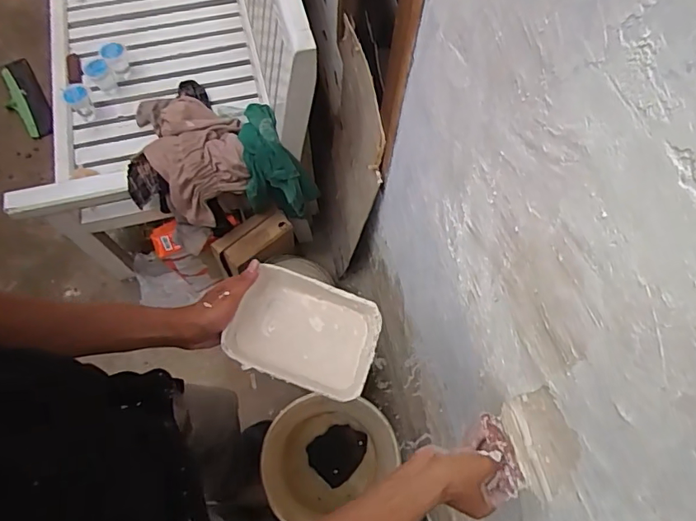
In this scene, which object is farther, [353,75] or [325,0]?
[325,0]

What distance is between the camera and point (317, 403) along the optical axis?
1541mm

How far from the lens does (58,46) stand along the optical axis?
171.9cm

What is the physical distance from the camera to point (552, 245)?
49.2 centimetres

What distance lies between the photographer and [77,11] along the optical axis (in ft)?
5.499

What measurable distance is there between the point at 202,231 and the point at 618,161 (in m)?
1.152

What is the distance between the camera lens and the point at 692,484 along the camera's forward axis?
368mm

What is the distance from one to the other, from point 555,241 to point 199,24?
5.063 ft

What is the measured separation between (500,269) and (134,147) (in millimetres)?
1167

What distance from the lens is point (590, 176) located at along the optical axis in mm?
409

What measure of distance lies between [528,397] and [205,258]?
1032 mm

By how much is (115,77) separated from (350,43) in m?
0.775

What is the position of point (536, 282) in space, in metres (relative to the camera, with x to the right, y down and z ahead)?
(0.202, 0.023, 0.535)

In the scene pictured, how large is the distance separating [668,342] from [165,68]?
1.587 metres

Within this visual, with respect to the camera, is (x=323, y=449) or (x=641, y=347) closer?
(x=641, y=347)

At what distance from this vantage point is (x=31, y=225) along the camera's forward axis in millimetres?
1864

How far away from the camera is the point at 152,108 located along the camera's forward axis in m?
1.409

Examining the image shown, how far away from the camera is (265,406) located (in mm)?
1548

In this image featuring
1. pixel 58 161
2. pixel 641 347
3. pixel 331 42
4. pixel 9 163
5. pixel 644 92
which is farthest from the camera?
pixel 9 163

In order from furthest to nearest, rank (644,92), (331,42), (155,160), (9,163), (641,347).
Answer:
(9,163), (331,42), (155,160), (641,347), (644,92)

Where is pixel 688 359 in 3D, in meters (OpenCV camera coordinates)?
(0.235, 0.069, 0.345)

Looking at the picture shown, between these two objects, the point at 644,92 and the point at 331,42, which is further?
the point at 331,42

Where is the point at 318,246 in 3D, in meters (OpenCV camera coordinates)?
(-0.106, -0.052, 1.810)
